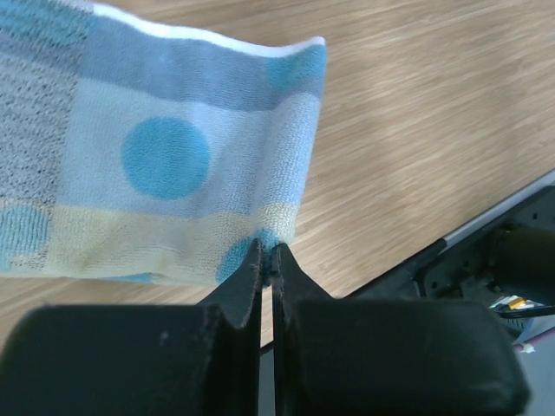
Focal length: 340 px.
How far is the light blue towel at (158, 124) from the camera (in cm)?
18.3
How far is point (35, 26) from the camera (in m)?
0.160
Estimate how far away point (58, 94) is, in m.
0.166
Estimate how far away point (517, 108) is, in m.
0.316
